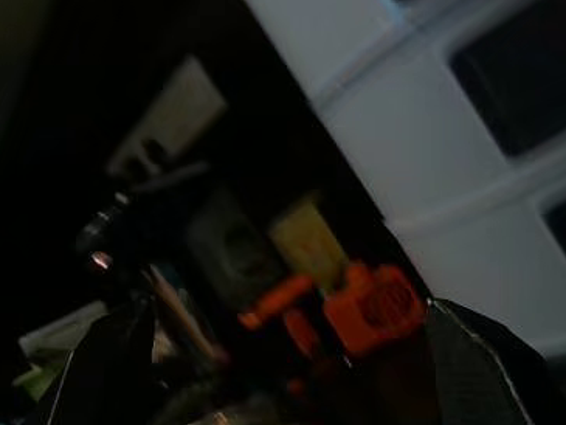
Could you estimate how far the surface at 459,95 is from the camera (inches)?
14.0
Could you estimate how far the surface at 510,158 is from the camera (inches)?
14.0
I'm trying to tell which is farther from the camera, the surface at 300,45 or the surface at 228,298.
surface at 228,298
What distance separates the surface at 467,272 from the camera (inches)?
15.2
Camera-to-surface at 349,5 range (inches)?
14.5
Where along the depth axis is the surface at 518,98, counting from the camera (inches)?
13.8
